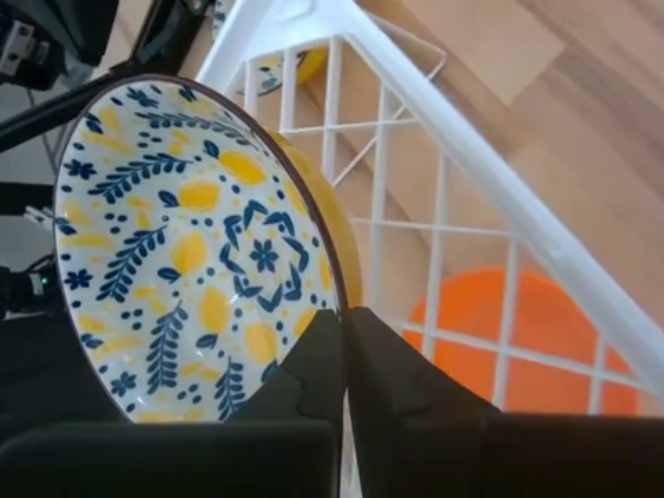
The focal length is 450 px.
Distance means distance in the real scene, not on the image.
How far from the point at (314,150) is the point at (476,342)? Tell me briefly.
About 10.0 in, straight-line.
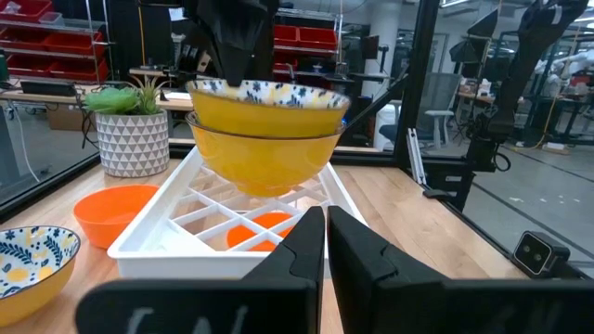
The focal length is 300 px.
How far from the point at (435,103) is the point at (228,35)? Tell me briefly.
About 116.0 in, straight-line.
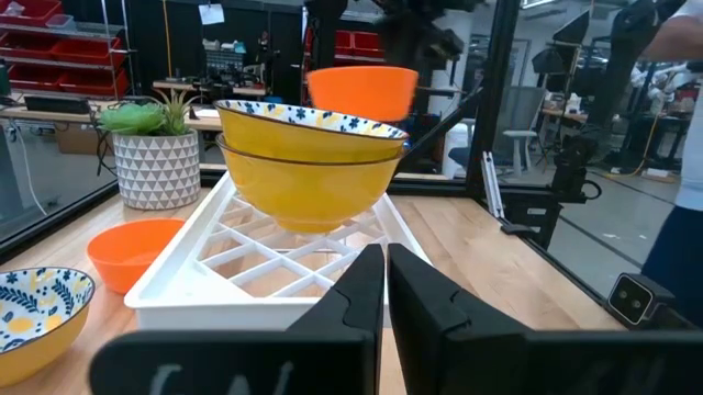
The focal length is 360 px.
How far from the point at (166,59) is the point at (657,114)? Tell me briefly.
About 237.0 in, straight-line.
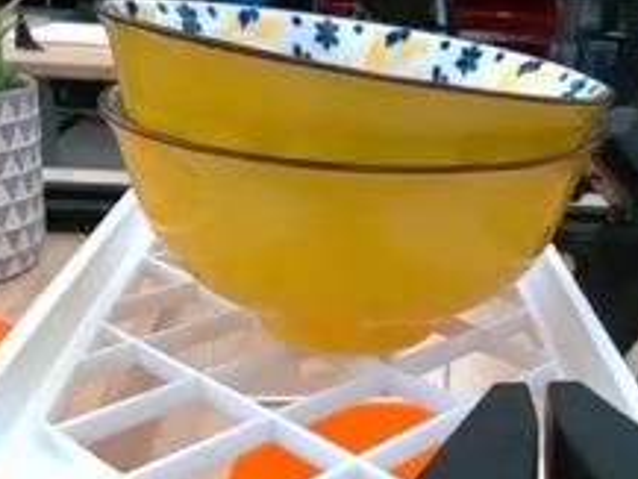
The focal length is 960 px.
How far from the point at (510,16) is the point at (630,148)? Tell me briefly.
About 173.9 in, straight-line.
